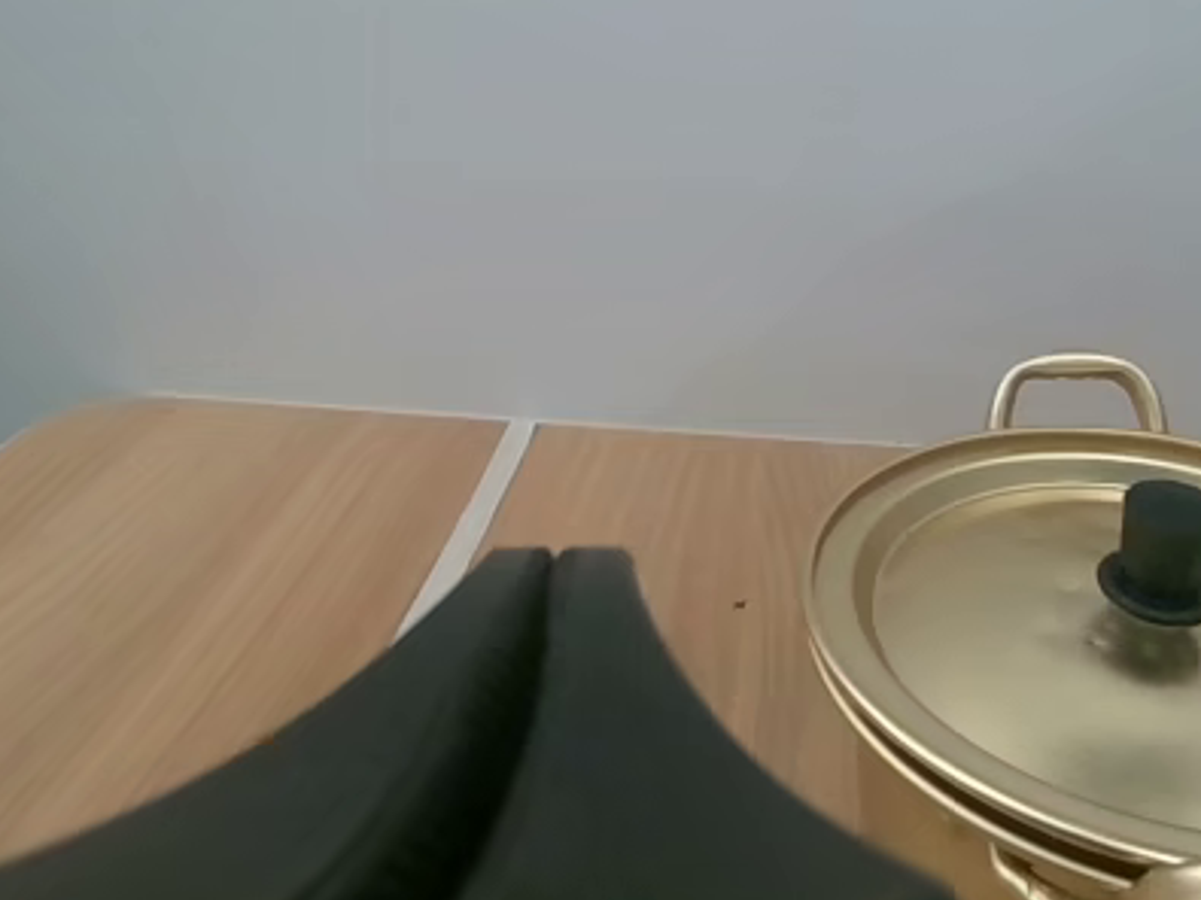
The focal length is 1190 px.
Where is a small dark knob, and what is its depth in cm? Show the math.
Pixel: (1153, 579)
Edges: (1158, 624), (1164, 482)
Span in the image = sqrt((1164 - 1158)**2 + (624 - 482)**2) = 142 px
Physical span ~ 3.3 cm
Depth = focal length * physical span / span in the image = 1190 * 3.3 / 142 = 27.7 cm
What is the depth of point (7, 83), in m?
0.49
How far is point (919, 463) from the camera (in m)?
0.35
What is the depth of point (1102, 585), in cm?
28.2
